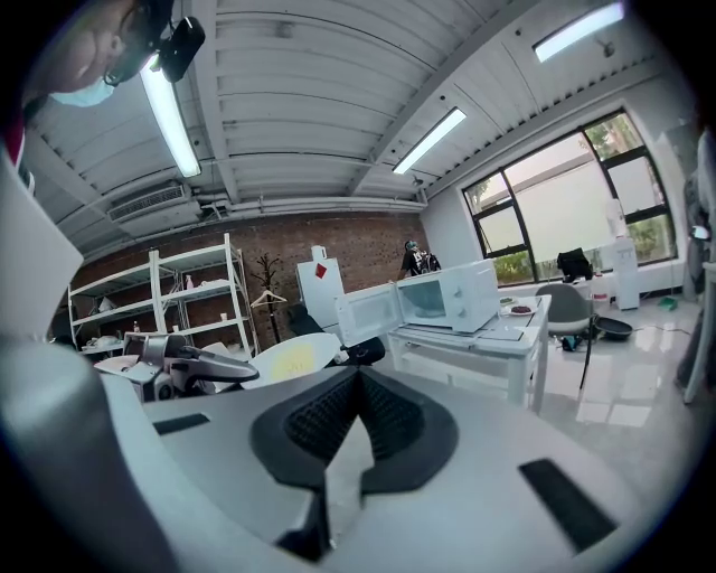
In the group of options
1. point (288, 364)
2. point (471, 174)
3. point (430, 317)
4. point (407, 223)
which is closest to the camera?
point (288, 364)

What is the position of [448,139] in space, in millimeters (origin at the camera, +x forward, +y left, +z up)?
(1863, -1359, 2107)

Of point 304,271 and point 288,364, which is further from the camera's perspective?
point 304,271

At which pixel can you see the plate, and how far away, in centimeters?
(294, 359), 21.5 centimeters

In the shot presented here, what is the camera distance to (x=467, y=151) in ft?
6.968

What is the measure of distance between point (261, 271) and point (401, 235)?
2743 millimetres

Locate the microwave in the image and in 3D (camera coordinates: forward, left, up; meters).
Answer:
(450, 299), at (0.577, -0.350, -0.067)

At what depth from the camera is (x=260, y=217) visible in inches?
93.25

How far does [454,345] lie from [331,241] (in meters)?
2.580

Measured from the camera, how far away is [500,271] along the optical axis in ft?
8.825

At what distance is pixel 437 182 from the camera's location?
302.4cm

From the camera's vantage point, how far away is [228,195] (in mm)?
1825

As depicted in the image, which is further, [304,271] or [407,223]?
[407,223]

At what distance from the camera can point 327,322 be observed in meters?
1.970

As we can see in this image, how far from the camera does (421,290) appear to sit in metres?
0.961

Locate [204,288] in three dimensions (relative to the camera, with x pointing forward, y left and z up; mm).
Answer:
(1437, 1628, -73)

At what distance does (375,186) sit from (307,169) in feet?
4.474

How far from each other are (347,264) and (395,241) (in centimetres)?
120.1

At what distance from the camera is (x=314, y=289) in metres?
1.976
